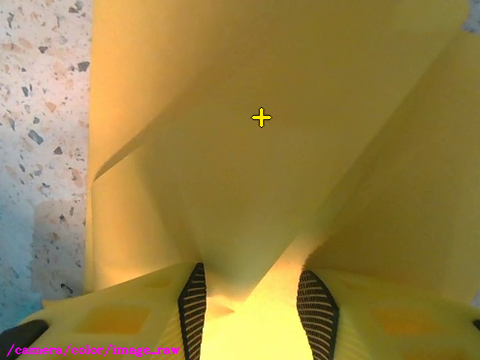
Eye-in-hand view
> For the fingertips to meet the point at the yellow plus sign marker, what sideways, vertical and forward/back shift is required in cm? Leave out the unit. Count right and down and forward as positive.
[0.0, -4.2, 0.5]
